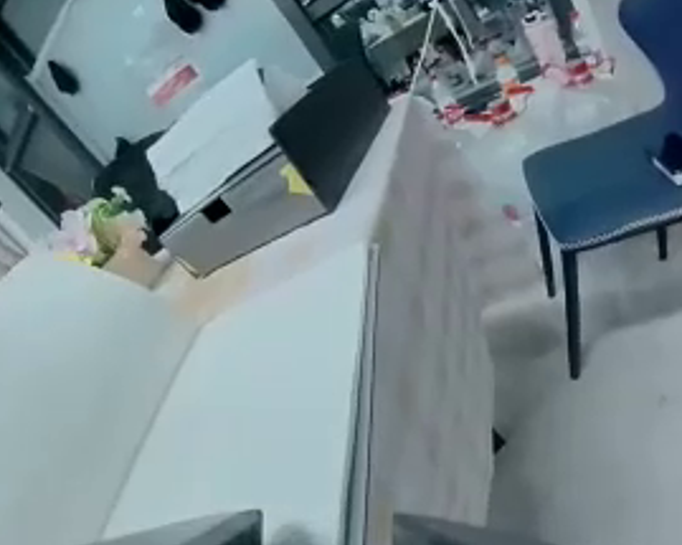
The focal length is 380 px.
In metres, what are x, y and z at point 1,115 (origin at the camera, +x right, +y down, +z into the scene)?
(-2.616, -1.333, 2.353)

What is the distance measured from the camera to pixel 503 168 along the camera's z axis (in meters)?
1.042

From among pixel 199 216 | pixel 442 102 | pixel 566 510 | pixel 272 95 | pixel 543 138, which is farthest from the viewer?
pixel 442 102

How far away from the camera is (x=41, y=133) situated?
7.580ft

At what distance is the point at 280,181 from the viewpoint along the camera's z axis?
300 millimetres

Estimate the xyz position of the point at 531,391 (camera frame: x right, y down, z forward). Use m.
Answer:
(0.472, 0.282, 0.860)

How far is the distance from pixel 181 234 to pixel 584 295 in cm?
103.6

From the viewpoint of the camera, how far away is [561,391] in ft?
2.669

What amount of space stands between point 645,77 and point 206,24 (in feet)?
5.769

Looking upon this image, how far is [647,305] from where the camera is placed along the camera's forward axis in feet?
2.749

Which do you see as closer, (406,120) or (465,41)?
(406,120)

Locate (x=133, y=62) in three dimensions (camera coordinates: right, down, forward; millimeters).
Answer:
(-758, -807, 1268)

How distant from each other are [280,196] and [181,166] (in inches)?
4.84

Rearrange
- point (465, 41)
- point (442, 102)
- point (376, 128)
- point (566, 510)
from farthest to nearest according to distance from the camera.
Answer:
point (465, 41), point (442, 102), point (566, 510), point (376, 128)

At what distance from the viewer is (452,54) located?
158.7 centimetres

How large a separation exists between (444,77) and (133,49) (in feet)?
5.230

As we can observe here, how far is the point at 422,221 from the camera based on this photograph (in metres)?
0.340

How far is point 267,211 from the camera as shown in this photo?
324 mm

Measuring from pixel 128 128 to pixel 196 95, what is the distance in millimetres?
1149

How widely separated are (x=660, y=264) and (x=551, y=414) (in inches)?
21.46

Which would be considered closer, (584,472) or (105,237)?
(105,237)

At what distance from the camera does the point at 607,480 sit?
60.9 centimetres

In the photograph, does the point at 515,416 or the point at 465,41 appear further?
the point at 465,41
